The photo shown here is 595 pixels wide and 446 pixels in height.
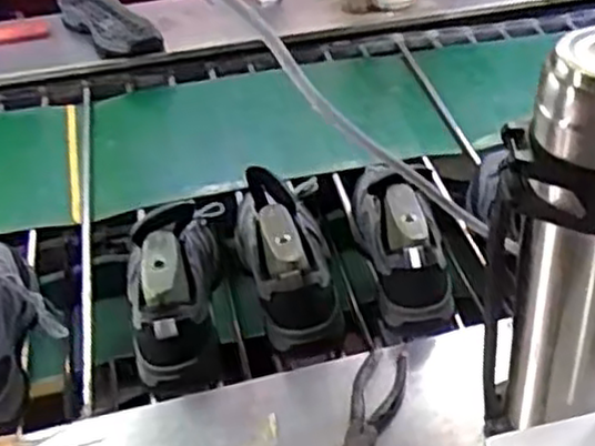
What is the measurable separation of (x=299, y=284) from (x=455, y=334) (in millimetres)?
185

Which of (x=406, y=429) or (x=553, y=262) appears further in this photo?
(x=406, y=429)

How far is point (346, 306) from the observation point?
161.5cm

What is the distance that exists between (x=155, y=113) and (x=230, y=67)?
0.591 ft

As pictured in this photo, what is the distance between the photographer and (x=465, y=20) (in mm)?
1684

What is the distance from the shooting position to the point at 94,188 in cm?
134.2

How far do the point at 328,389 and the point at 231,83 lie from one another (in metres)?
0.826

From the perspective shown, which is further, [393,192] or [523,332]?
[393,192]

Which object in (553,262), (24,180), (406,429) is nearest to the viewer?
(553,262)

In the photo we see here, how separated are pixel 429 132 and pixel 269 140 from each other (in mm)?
280

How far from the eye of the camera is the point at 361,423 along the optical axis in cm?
78.8

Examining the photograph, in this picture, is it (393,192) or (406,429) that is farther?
(393,192)

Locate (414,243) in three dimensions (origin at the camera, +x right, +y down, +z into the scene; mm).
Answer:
(129, 22, 874)

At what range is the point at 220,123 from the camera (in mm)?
1462

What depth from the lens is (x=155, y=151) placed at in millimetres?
1410

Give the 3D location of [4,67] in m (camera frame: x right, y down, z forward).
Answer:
(-0.534, -0.283, 1.654)

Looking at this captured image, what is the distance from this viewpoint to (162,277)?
2.880 ft

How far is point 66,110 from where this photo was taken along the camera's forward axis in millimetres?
1520

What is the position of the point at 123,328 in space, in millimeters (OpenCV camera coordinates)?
(-298, 189, 1465)

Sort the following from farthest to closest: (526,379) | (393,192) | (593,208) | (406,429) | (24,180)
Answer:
(24,180) → (393,192) → (406,429) → (526,379) → (593,208)

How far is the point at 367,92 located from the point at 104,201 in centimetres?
49.2

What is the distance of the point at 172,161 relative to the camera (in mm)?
1384

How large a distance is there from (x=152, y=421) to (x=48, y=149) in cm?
68.3
